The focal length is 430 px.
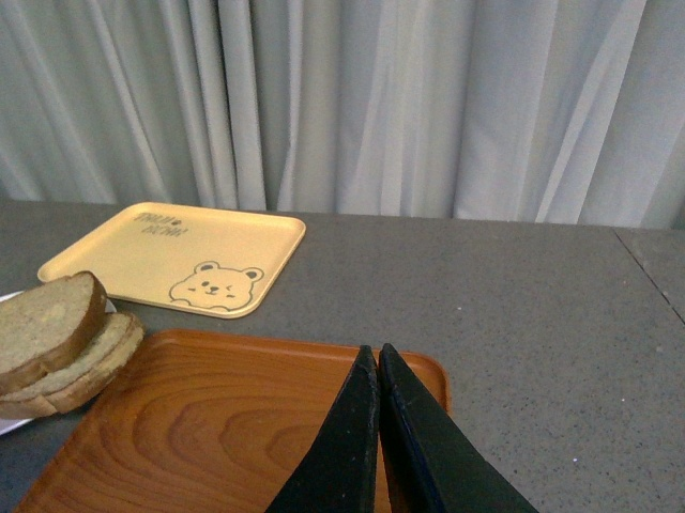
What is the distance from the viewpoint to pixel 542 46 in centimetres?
48.6

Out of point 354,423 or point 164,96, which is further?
point 164,96

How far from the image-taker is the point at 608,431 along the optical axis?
356mm

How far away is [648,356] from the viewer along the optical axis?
426 mm

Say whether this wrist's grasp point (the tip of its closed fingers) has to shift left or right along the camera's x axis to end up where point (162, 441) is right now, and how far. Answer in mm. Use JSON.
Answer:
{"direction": "left", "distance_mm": 160}

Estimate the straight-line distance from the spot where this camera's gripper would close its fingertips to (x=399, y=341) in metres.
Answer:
0.359

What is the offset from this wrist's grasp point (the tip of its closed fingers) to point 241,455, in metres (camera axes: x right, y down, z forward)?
(-0.090, 0.135, 0.242)

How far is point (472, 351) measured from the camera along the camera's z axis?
0.437 meters

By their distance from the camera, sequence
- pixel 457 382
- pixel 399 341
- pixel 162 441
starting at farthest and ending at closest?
pixel 399 341, pixel 457 382, pixel 162 441

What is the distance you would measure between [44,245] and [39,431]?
1.213 feet

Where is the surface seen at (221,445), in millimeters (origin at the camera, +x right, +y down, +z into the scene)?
(-101, 153, 352)

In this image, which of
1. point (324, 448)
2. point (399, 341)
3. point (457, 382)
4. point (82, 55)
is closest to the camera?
point (324, 448)

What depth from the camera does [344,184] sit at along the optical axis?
26.06 inches

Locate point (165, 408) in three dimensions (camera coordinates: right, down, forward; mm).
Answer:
(-160, 133, 383)

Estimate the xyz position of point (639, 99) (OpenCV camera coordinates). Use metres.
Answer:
(0.370, -0.202, 0.526)

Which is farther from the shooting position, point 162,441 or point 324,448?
point 162,441

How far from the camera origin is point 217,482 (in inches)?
12.81

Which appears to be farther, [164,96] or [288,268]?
[164,96]

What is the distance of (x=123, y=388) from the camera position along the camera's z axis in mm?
402

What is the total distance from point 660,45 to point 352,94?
36.5 centimetres

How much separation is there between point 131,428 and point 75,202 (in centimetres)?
55.3

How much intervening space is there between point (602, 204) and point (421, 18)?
1.216ft

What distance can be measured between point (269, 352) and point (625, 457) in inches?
12.76

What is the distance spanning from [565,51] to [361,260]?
13.99 inches

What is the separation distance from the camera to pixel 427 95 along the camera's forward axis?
1.904 feet

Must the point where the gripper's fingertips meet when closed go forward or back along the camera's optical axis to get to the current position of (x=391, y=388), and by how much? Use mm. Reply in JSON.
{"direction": "back", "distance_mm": 18}

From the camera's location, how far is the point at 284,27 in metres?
0.542
